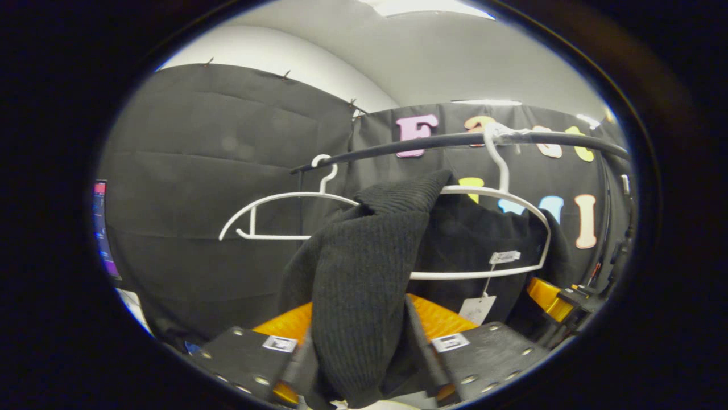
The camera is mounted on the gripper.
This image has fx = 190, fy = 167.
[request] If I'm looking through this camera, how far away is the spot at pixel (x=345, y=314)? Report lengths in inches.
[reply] 2.8 inches
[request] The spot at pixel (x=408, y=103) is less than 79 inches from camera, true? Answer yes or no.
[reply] no
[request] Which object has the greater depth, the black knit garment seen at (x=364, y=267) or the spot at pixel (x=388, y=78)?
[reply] the spot at pixel (x=388, y=78)
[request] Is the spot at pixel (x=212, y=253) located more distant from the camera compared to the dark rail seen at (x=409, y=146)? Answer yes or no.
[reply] yes
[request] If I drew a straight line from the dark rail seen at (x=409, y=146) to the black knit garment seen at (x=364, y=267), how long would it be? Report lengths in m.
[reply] 0.206 metres
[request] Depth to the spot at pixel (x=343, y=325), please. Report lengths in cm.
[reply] 6.8 centimetres
